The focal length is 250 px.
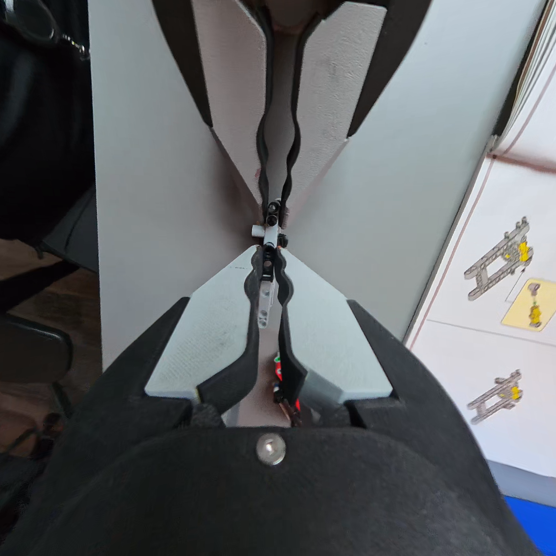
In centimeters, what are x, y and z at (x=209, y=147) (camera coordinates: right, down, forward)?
(-5.2, -9.7, 18.5)

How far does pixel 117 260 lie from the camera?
8.60 inches

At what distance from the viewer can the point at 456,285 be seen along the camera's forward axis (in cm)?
20.5

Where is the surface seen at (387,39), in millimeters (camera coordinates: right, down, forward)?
(37, -82, 87)

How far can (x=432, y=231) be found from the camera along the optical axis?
0.196 m

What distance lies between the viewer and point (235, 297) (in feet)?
0.313

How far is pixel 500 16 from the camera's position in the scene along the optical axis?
15.2cm

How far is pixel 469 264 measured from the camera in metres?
0.199

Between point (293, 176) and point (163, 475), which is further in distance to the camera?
point (293, 176)

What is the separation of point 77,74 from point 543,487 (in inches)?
24.12

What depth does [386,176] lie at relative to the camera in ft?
0.607

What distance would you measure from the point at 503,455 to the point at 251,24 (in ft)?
1.279

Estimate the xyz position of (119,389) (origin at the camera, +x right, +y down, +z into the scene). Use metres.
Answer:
(-0.041, 0.028, 0.063)

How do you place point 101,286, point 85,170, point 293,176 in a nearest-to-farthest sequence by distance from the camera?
point 293,176 → point 101,286 → point 85,170

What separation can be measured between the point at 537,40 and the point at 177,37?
20.4 cm

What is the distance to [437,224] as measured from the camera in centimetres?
19.4

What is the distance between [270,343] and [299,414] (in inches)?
2.54

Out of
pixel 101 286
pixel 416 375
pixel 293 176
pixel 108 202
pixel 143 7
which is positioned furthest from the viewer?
pixel 101 286

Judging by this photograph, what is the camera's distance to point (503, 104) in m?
0.167

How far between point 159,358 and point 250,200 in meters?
0.100

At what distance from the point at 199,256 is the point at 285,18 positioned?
15.8 cm

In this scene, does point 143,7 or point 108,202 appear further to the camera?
point 108,202
